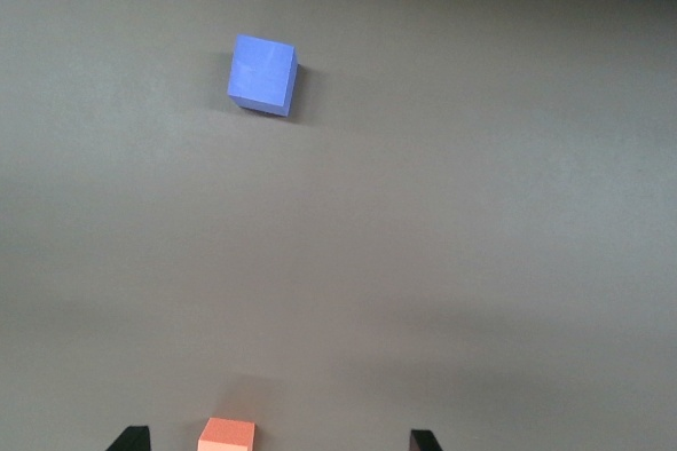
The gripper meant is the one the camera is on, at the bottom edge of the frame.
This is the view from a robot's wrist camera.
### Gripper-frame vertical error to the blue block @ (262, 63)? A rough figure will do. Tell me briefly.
Just 10 in up.

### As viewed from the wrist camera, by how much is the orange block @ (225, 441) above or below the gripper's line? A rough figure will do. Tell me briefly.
Estimate: 7 in down.

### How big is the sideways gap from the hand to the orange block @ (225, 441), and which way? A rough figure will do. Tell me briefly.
Roughly 4 in left.

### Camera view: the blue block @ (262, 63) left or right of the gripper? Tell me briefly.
Confirmed: left.

